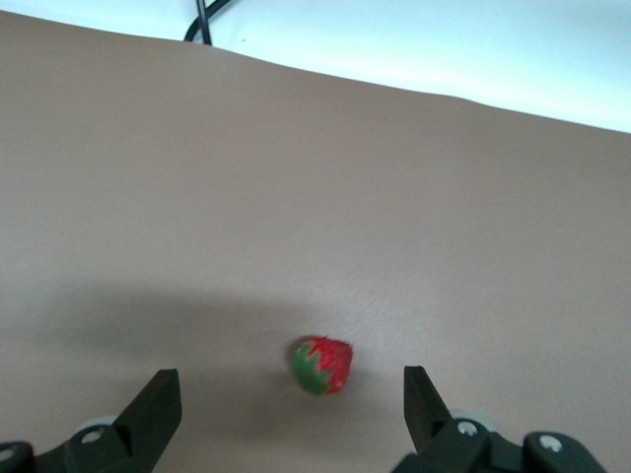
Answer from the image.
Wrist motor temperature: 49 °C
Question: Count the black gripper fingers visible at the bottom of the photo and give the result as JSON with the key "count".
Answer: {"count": 2}

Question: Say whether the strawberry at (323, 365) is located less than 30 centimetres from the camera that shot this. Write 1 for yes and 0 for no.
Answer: 1

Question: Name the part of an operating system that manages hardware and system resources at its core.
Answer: The kernel

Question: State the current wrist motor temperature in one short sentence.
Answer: The wrist motor temperature is 49 °C.

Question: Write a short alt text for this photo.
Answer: Strawberry on a plain surface near gripper fingers

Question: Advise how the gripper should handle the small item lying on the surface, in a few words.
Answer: Grip it gently from both sides.

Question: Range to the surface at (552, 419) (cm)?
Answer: Around 22.7 centimetres.

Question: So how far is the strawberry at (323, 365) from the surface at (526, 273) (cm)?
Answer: approx 14.7 centimetres

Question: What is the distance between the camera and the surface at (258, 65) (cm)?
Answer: Depth: 26.4 centimetres.

